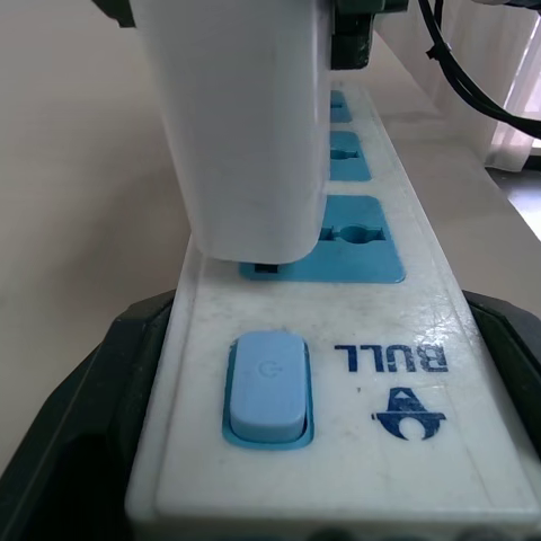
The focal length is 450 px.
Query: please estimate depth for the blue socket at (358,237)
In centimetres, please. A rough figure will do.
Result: 10 cm
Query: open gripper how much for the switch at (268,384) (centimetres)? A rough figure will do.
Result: 1 cm
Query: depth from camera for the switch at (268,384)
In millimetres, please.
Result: 65 mm
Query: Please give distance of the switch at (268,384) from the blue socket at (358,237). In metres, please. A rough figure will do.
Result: 0.05 m
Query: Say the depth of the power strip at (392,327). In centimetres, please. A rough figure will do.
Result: 8 cm
